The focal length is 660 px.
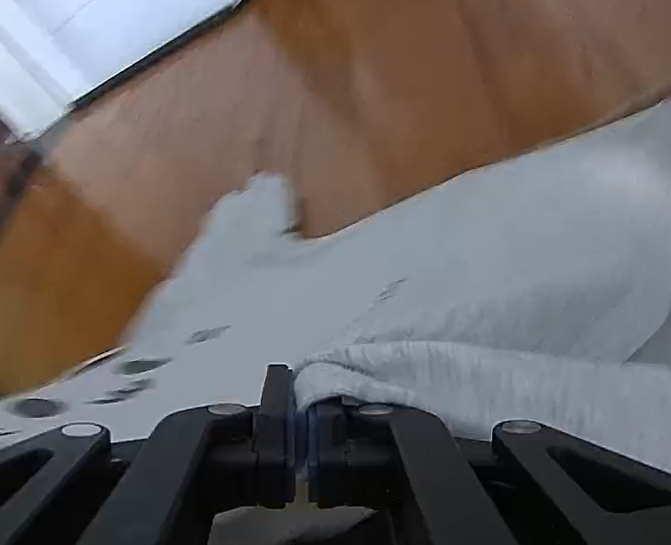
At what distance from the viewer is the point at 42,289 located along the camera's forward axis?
3.623 feet

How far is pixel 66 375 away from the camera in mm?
841

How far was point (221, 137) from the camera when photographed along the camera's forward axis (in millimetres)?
1055

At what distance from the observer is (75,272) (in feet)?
3.453

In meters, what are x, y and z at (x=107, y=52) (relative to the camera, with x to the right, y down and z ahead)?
(-0.629, -0.608, 1.683)

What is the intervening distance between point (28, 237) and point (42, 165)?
431mm

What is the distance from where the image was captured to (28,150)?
193.6 centimetres

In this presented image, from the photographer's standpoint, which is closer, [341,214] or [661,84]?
[661,84]

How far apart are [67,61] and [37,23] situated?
0.481 ft

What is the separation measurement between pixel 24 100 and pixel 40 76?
122 mm

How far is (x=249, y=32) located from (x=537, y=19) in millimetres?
768

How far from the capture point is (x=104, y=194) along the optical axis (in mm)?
1218

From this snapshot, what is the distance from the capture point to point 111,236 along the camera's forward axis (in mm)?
1055

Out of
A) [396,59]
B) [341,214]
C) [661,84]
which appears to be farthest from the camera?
[396,59]

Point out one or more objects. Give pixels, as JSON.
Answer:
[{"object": "grey shirt", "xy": [482, 273]}]

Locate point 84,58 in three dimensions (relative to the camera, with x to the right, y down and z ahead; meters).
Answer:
(-0.707, -0.603, 1.709)

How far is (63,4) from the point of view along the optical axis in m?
1.587
